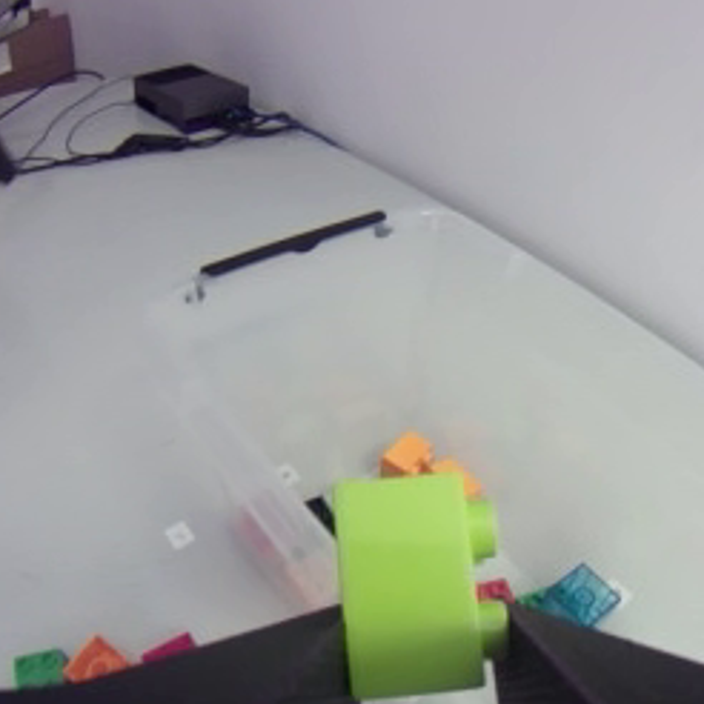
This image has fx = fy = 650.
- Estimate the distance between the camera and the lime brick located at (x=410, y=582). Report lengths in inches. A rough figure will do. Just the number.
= 4
